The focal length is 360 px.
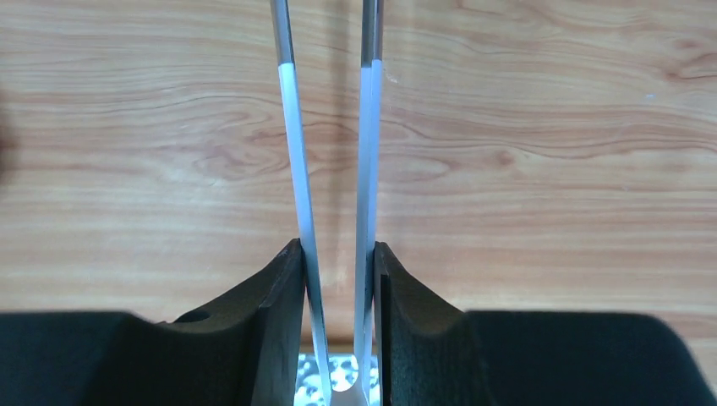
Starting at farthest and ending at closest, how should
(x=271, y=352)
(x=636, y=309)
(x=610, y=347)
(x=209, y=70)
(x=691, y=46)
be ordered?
(x=636, y=309) → (x=691, y=46) → (x=209, y=70) → (x=271, y=352) → (x=610, y=347)

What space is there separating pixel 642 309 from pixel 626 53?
0.174 meters

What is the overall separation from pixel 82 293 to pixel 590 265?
0.302 m

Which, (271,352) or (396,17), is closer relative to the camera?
(271,352)

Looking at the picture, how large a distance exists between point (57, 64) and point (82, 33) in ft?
0.060

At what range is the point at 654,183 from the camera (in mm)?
212

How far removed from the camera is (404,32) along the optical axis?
168 millimetres

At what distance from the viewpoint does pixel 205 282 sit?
20.4 centimetres

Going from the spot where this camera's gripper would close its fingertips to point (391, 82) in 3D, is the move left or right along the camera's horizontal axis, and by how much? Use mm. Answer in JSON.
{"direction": "right", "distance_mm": 24}

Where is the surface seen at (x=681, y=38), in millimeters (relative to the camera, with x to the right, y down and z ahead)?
(165, -82, 183)

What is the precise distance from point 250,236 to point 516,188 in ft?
0.490

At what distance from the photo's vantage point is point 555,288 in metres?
0.233

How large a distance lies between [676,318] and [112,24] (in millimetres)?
380

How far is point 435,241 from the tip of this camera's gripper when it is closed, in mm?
81

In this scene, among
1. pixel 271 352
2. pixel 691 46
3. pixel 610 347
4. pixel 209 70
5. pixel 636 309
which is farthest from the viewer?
pixel 636 309

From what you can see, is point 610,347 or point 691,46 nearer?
point 610,347

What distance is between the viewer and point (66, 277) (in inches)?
7.63

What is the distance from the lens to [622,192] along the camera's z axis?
0.695 ft

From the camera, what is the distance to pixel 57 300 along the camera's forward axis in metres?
0.198

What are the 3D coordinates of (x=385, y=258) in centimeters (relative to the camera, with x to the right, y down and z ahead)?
(1.0, 1.9, 11.8)

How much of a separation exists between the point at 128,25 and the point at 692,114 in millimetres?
288

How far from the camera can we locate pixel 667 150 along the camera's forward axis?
0.205m

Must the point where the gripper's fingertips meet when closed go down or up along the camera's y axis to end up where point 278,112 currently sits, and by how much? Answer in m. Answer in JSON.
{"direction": "up", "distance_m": 0.062}

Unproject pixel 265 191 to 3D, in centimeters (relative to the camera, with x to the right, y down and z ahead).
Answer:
(-4.7, -0.5, 18.8)

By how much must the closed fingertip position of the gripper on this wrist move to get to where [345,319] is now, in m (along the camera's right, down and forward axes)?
(0.000, 0.053, 0.074)

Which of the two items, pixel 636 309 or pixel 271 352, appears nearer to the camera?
pixel 271 352

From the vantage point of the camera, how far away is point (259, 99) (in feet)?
0.563
